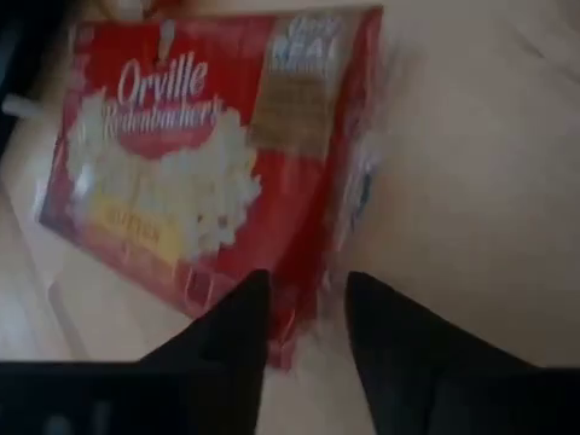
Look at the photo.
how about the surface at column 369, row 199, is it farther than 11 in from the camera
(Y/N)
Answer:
N
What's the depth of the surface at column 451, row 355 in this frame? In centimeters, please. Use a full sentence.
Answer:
The surface at column 451, row 355 lies at roughly 6.1 cm from the camera.
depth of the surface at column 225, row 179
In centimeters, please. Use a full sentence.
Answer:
The camera is separated from the surface at column 225, row 179 by 12.1 cm.
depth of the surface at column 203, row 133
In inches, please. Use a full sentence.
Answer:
From the lens, the surface at column 203, row 133 is about 5.0 in away.
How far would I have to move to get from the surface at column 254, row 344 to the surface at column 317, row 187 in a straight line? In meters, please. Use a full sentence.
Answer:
Taking depth into account, the surface at column 254, row 344 and the surface at column 317, row 187 are 0.048 m apart.
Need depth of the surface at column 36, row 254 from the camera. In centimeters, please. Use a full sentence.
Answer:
Along the camera's viewing axis, the surface at column 36, row 254 is 22.8 cm out.
